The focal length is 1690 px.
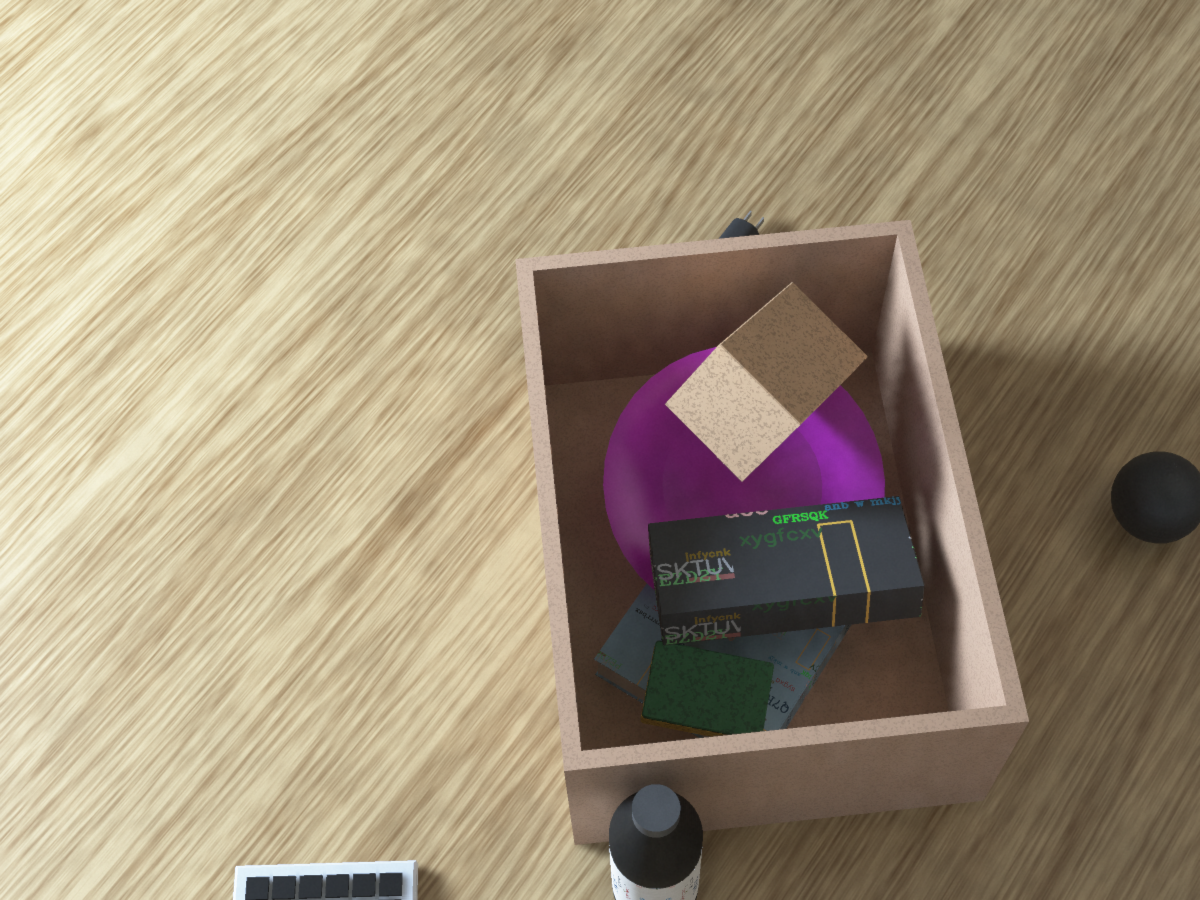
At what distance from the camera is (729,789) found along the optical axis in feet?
3.758

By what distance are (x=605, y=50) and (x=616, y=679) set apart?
2.081 ft

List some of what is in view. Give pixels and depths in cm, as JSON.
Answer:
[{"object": "sponge", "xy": [706, 691], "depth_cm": 119.7}, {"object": "box", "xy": [784, 570], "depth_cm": 119.9}]

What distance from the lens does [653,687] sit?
3.927ft

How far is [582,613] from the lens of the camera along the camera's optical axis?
4.294 feet

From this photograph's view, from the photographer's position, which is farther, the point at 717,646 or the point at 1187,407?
the point at 1187,407

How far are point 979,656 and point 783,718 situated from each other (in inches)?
6.25

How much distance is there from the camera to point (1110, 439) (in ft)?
4.507

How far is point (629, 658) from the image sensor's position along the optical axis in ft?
4.119

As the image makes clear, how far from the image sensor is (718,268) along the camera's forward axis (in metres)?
1.285

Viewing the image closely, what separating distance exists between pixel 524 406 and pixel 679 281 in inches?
7.44

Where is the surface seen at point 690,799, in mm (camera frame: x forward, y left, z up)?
(1156, -62, -239)

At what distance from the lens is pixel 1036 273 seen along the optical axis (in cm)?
145.4

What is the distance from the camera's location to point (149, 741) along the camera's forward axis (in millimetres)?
1271

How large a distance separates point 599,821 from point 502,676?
6.21 inches

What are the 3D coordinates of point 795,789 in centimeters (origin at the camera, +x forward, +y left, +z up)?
(116.1, -13.4, -23.3)

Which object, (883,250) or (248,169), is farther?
(248,169)

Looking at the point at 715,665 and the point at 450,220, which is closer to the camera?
the point at 715,665
